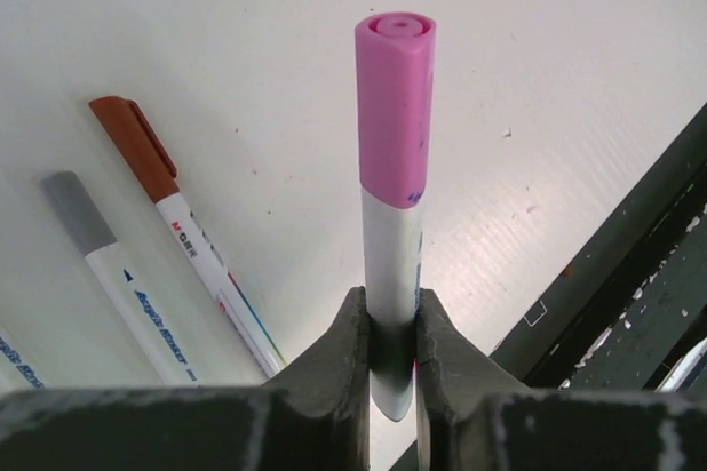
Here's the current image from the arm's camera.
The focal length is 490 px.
What's the camera depth reading for the pink pen cap in inches? Digits only. Answer: 3
